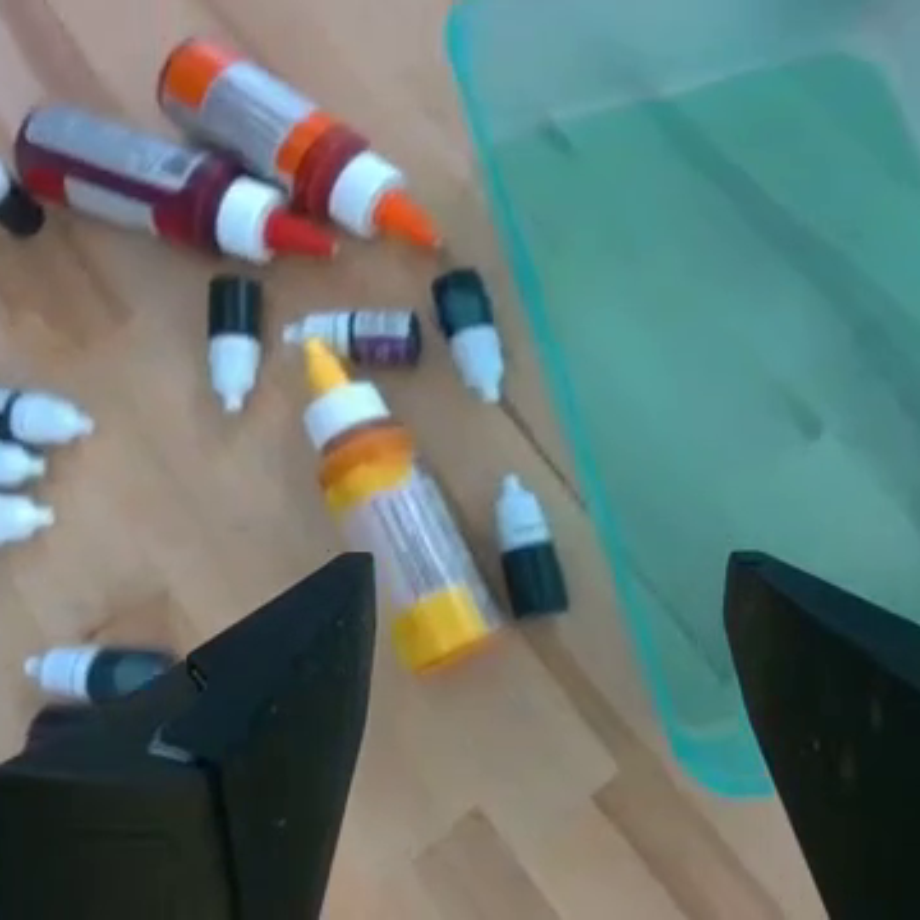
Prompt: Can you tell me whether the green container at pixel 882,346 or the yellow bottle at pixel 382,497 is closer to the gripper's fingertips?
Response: The yellow bottle

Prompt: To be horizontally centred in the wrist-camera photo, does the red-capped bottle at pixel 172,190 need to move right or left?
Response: Right

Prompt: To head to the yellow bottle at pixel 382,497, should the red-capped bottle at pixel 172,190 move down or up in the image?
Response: Down

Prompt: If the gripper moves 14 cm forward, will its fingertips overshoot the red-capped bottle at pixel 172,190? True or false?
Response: False

